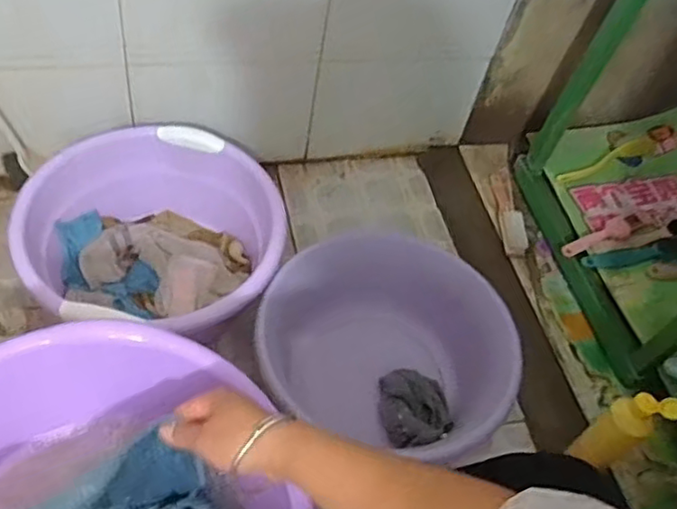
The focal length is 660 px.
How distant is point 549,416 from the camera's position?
102.8cm

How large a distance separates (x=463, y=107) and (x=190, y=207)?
1.803 feet

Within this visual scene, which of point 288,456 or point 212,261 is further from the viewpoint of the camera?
point 212,261

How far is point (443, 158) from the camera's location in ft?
4.322

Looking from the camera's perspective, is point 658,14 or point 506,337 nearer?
point 506,337

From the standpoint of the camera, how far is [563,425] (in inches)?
40.30

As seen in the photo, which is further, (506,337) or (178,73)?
(178,73)

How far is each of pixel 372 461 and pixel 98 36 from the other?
838 millimetres

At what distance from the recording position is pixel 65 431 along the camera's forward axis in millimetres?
651

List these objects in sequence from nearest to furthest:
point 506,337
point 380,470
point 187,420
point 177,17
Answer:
point 380,470
point 187,420
point 506,337
point 177,17

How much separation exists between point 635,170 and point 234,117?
0.760 meters

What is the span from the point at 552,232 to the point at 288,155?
1.650 ft

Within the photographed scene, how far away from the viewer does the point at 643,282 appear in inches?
43.93

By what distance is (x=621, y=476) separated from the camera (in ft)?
3.169

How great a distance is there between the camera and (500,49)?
3.926ft

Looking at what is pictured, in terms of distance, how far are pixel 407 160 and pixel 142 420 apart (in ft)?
2.674

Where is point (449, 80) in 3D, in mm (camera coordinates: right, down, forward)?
(200, -318, 1233)

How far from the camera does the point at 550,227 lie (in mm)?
1201

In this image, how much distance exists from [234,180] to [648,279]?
27.49 inches

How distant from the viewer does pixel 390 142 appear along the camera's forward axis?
4.287ft

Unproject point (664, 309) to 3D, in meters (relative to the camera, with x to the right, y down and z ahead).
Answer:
(0.515, 0.088, 1.086)

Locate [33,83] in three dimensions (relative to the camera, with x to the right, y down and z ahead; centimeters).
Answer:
(-48.9, -27.3, 103.5)

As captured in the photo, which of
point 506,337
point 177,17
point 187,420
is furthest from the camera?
point 177,17
